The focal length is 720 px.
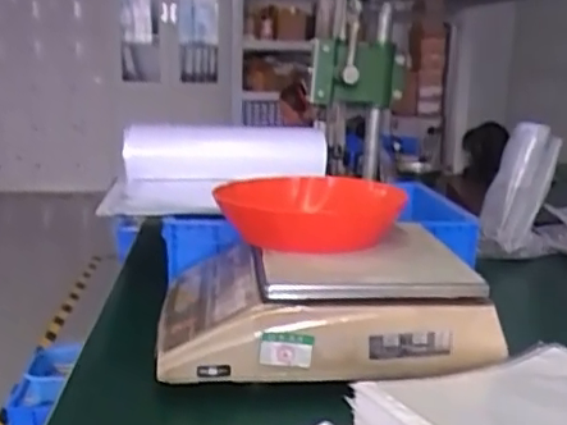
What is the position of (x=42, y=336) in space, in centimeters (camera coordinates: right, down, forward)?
(-74.9, 38.5, 228.3)

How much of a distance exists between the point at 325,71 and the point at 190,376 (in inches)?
29.46

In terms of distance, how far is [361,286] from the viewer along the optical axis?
641mm

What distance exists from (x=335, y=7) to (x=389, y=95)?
190 millimetres

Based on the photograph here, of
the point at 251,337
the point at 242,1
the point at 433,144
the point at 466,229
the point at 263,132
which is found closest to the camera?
the point at 251,337

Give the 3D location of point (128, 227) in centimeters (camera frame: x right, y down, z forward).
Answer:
(-43.5, 4.1, 205.5)

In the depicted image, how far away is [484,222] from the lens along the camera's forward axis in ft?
3.859

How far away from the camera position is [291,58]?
9.160 ft

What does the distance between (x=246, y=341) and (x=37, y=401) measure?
1.123 meters

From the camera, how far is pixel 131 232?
2.029 m

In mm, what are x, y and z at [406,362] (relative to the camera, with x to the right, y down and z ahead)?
(110, 135, 648)

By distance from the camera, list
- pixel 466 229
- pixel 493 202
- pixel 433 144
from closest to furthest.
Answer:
pixel 466 229 → pixel 493 202 → pixel 433 144

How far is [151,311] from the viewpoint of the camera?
1.043 m

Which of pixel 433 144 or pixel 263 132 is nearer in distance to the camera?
pixel 263 132

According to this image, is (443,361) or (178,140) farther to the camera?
(178,140)

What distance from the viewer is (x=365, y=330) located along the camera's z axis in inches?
25.20

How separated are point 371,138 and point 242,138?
1.195 feet

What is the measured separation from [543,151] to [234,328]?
66.0 cm

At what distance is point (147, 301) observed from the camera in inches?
41.33

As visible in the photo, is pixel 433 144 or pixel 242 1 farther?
pixel 242 1

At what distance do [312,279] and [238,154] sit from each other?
0.410m

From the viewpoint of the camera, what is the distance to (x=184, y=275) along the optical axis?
841 millimetres

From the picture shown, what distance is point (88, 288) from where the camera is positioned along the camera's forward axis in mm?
2605
